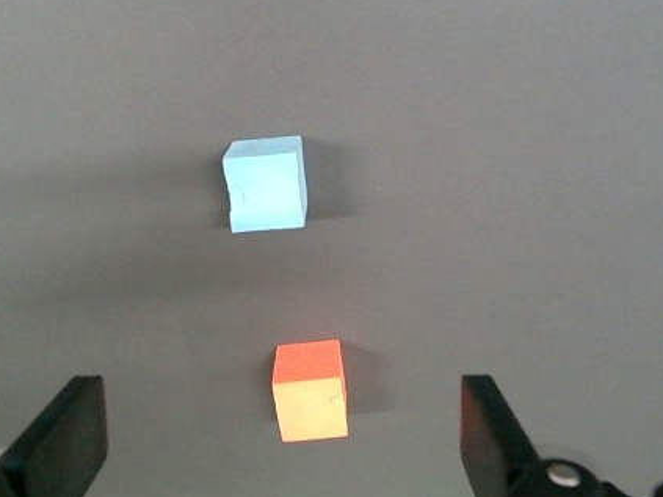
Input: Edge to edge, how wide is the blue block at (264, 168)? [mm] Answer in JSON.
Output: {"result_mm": 57}
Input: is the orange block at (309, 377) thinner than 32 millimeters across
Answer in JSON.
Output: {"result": false}
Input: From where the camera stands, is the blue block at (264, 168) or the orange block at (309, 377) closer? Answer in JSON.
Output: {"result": "blue block"}
